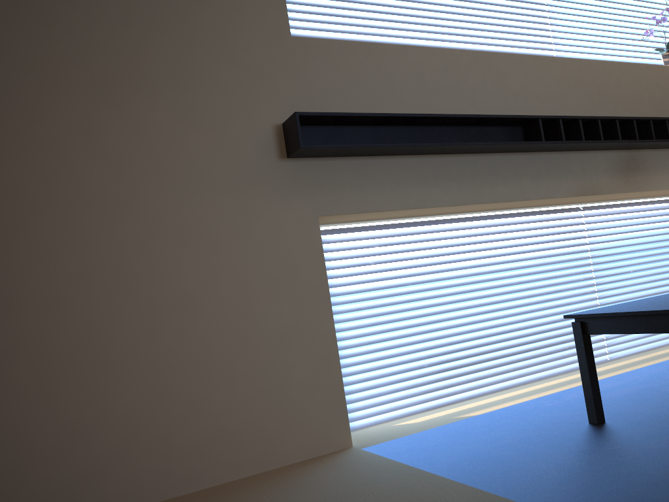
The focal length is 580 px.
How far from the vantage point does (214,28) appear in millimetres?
3379

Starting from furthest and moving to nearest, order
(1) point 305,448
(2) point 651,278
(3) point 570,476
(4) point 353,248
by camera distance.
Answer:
1. (2) point 651,278
2. (4) point 353,248
3. (1) point 305,448
4. (3) point 570,476

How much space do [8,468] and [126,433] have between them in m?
0.52

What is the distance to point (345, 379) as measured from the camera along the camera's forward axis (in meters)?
3.90

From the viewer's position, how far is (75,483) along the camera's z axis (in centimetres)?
279

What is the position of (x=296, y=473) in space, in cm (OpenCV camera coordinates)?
(-20, 110, 307)

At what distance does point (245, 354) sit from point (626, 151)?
12.1 ft

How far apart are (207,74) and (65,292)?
1.45 m

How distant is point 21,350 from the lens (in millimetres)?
2752

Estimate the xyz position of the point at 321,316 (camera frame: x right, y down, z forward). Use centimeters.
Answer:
(-8, 30, 346)

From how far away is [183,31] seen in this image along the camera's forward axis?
329 centimetres

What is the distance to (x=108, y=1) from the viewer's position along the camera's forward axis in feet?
10.3

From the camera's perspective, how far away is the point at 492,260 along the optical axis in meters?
4.59

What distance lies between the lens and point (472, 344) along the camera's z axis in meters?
4.39

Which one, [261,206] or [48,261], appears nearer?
[48,261]

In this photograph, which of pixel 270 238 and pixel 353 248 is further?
pixel 353 248

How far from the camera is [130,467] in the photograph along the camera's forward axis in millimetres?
2903

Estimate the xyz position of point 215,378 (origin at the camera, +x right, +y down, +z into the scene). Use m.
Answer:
(-0.64, 0.61, 3.14)

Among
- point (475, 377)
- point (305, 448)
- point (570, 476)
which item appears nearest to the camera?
point (570, 476)

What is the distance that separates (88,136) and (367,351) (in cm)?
218

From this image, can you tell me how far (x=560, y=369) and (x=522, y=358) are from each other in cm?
43

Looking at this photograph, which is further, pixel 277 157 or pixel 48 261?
pixel 277 157

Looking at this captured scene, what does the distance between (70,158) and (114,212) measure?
342 millimetres
